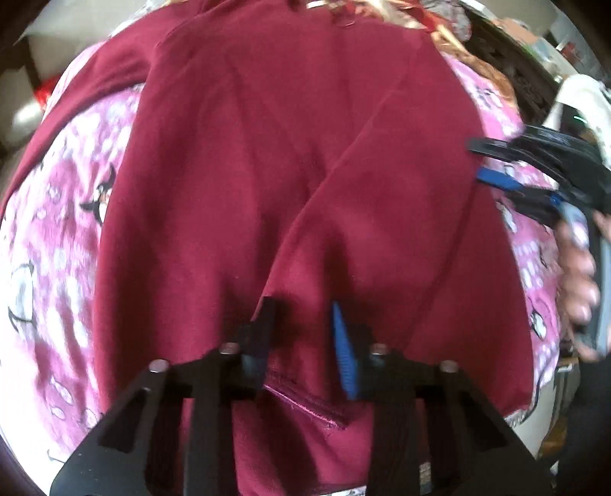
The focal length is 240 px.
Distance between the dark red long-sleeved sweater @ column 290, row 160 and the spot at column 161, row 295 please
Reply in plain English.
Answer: Looks like 11.1 cm.
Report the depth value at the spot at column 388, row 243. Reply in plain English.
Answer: Somewhere near 13.7 cm.
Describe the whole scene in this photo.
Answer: A dark red long-sleeved garment is spread out over pink fabric printed with penguins. Black gripper jaws reach in from the bottom edge, and a hand on the right holds another black and blue gripping device. Some cluttered items are blurred in the background at the top.
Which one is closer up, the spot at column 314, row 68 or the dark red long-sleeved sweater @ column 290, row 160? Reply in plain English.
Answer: The dark red long-sleeved sweater @ column 290, row 160 is closer to the camera.
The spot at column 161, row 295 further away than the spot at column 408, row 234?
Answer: no
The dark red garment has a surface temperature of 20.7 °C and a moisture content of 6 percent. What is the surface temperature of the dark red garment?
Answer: The surface temperature of the dark red garment is 20.7 °C.
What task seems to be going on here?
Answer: Someone seems to be using handheld grippers to handle or fold a garment.
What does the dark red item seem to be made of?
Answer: Soft knit or fleece fabric
